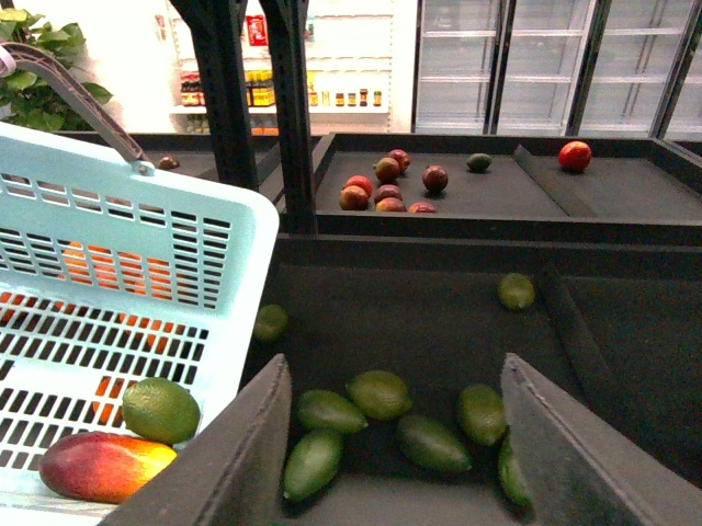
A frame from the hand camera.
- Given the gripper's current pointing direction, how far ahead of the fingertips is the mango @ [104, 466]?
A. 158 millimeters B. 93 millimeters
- A
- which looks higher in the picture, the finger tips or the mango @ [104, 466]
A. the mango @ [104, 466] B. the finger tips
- B
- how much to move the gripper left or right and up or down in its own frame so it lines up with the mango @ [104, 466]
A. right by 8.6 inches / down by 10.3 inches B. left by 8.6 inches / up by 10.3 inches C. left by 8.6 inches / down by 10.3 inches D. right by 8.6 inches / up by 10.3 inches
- C
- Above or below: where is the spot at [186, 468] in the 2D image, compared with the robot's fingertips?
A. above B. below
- B
